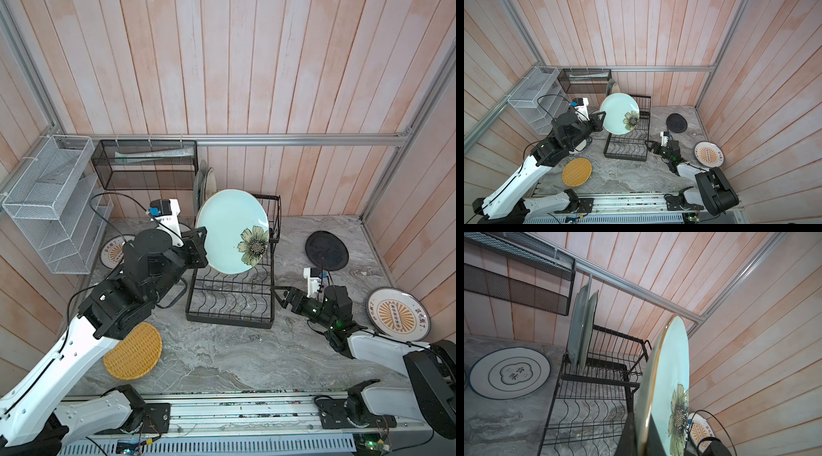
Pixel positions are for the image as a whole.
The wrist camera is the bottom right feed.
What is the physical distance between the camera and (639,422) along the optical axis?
0.247ft

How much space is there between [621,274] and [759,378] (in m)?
0.753

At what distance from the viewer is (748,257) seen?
2.048 feet

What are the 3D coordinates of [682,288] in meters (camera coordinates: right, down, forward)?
(0.218, -0.278, 0.638)

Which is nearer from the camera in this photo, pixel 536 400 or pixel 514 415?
pixel 514 415

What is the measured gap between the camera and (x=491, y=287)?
40.5 centimetres

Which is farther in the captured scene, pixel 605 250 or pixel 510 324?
pixel 510 324

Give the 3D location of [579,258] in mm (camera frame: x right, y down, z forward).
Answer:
(-190, -267, 402)

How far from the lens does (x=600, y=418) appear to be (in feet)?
1.587

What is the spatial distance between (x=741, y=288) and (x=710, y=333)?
0.844ft

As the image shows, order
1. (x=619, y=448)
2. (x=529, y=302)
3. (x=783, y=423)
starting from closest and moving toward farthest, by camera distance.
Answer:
(x=619, y=448), (x=529, y=302), (x=783, y=423)

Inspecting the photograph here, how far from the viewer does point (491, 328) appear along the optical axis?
18.91 inches

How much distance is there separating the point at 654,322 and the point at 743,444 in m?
0.710

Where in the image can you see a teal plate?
(669,371)

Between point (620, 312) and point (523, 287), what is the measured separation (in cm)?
35.9

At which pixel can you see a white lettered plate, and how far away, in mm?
[509, 373], 435 mm

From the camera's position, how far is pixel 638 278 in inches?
21.26

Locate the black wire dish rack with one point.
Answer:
(590,379)

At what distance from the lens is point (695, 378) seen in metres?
0.827

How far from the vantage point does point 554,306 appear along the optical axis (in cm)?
50.1
